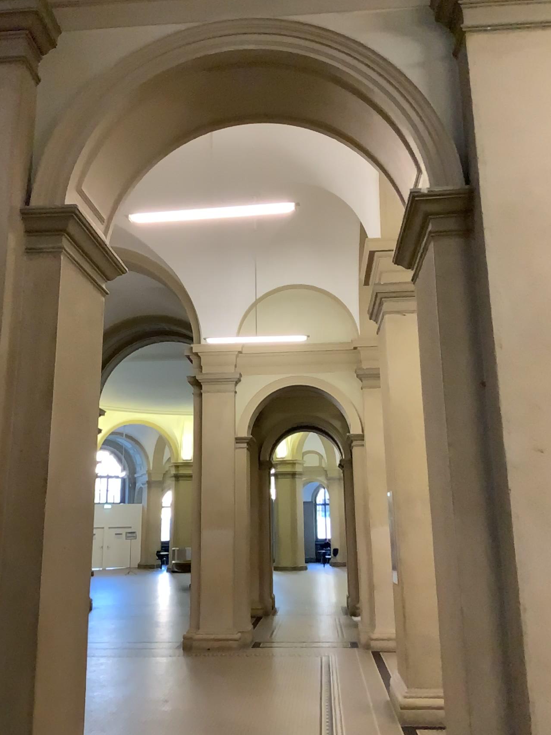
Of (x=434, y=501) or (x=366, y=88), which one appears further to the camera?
(x=366, y=88)

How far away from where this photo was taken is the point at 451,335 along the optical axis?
10.4 feet

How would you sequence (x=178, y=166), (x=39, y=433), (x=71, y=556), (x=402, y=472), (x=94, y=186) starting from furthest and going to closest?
1. (x=178, y=166)
2. (x=402, y=472)
3. (x=94, y=186)
4. (x=71, y=556)
5. (x=39, y=433)

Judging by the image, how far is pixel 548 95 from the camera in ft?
10.1

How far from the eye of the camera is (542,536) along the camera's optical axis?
8.60ft

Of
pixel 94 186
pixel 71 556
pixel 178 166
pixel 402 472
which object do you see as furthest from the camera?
pixel 178 166

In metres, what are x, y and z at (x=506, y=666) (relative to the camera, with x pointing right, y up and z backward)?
(0.88, -1.14, -2.67)

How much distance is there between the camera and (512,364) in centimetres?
284

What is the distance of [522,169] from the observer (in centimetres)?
300

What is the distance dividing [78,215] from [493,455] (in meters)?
2.26

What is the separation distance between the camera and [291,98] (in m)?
3.72

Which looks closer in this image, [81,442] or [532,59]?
[532,59]

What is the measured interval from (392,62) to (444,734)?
124 inches

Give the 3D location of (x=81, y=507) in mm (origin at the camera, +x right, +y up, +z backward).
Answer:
(-956, -689, -3398)

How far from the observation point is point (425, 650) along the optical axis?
136 inches

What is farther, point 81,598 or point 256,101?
point 256,101

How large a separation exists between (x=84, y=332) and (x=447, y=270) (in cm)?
184

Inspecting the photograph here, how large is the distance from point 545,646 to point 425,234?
5.83 ft

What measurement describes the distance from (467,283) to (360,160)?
4.13 feet

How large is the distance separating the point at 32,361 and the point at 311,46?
204cm

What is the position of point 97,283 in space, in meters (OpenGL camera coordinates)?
(-0.94, 0.44, -3.64)

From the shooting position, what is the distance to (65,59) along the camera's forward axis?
351 centimetres

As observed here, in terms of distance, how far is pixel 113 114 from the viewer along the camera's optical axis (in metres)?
3.49
